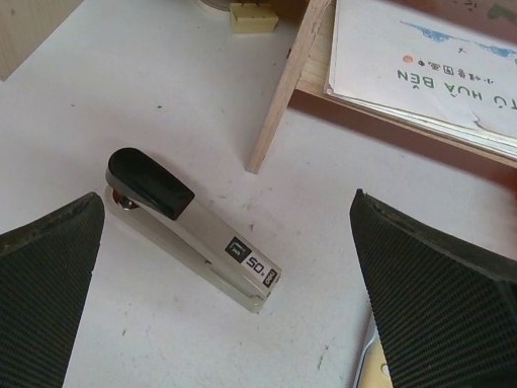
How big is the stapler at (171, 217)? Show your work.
Real size ≈ 13.9 cm
Opposite edges: (107, 169), (270, 291)
Size in pixels = √((270 − 107)² + (291 − 169)²) = 204 px
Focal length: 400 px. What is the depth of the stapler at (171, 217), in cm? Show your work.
Depth = focal length × real size ÷ size in pixels = 400 × 13.9 ÷ 204 = 27.3 cm
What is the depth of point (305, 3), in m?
0.52
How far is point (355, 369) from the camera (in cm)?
27.9
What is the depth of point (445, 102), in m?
0.25
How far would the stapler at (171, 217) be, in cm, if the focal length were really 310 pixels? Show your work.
Depth = focal length × real size ÷ size in pixels = 310 × 13.9 ÷ 204 = 21.1 cm
